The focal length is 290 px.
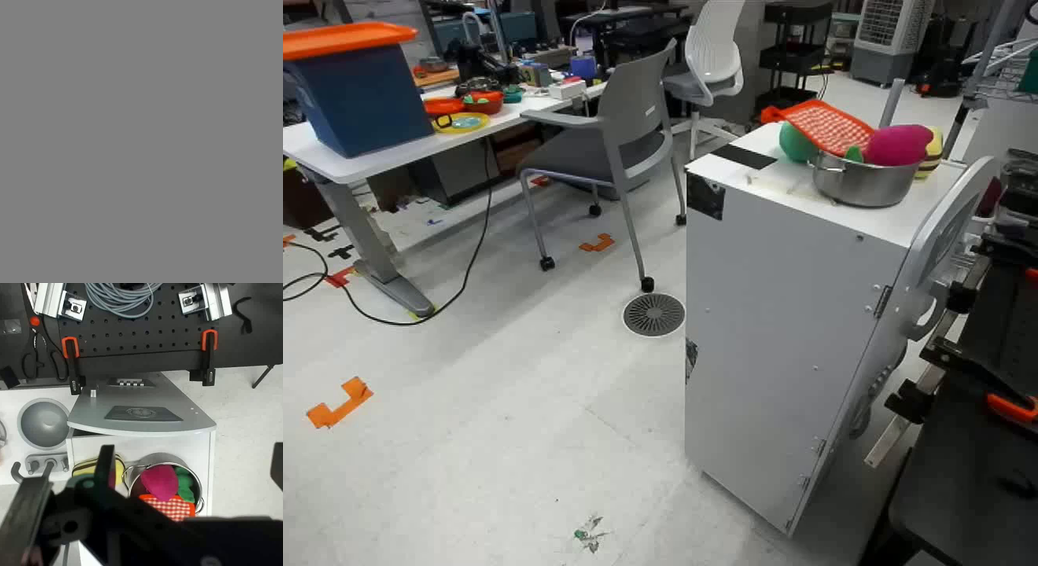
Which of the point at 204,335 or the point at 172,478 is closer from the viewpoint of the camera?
the point at 172,478

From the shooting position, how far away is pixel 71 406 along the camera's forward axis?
0.855 m

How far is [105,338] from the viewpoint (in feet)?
1.797

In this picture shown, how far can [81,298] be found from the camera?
52.0 cm

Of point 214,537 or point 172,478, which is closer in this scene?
point 214,537

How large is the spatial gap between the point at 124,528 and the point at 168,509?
0.403 meters

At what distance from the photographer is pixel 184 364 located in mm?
580

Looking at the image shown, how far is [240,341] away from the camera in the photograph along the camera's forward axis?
22.46 inches

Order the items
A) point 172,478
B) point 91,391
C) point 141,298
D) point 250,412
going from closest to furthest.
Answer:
1. point 172,478
2. point 141,298
3. point 91,391
4. point 250,412

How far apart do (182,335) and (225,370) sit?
2.562 ft

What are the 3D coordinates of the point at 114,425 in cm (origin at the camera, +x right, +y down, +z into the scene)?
(-4.3, 0.2, 45.7)

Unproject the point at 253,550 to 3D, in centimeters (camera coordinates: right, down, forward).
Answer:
(3.3, 3.7, 8.4)

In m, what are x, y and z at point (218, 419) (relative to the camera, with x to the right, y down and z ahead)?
(0.359, -0.025, 1.351)

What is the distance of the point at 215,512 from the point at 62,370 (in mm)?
1249

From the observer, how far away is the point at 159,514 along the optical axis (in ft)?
0.298

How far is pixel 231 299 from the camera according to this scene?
1.770 feet

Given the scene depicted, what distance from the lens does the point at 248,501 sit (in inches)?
59.76

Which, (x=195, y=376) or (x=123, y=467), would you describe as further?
(x=195, y=376)

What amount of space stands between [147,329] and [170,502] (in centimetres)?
32.0

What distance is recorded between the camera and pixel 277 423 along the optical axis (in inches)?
54.15

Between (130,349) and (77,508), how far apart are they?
48.1cm

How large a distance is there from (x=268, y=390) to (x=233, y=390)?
0.164 metres

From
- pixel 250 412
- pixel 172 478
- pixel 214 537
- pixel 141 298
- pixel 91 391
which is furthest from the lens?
pixel 250 412
